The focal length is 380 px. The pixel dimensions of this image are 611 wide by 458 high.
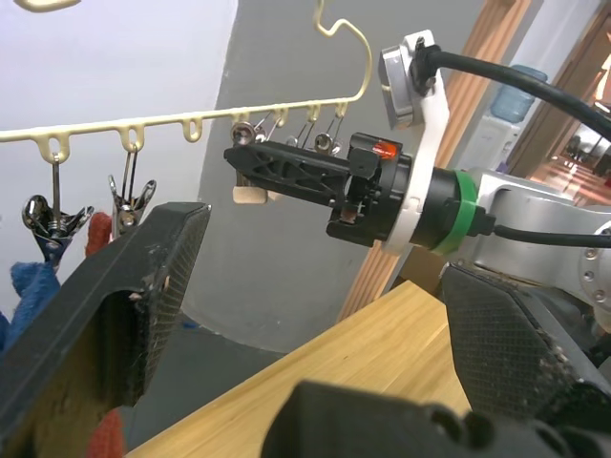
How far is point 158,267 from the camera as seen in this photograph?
64 millimetres

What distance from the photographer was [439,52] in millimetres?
154

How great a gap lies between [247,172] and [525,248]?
0.153 m

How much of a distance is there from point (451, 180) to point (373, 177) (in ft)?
0.144

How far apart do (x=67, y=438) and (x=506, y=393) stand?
7.5 cm

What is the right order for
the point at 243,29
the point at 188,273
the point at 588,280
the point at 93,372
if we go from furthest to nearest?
the point at 243,29, the point at 588,280, the point at 188,273, the point at 93,372

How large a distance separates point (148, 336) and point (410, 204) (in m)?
0.150

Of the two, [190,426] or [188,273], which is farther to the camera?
[190,426]

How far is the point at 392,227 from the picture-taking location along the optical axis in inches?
7.66

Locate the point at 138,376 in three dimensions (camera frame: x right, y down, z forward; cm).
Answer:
(-2.9, 2.6, 6.6)

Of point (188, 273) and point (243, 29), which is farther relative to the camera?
point (243, 29)

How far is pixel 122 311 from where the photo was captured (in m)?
0.061

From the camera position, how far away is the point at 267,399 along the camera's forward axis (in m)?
0.396

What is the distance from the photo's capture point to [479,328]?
0.083m

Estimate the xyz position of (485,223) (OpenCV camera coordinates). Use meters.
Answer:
(0.094, -0.002, 0.193)

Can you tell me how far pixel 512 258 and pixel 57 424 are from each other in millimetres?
212

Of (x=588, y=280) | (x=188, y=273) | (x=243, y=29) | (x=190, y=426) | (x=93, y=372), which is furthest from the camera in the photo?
(x=243, y=29)

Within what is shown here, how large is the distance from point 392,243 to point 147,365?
153 mm

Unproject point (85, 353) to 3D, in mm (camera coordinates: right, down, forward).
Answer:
(-32, 18, 55)

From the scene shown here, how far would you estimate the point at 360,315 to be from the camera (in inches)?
21.15

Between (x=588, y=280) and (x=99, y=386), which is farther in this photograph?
(x=588, y=280)

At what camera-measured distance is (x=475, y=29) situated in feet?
1.533

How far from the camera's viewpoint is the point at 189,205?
0.086 m
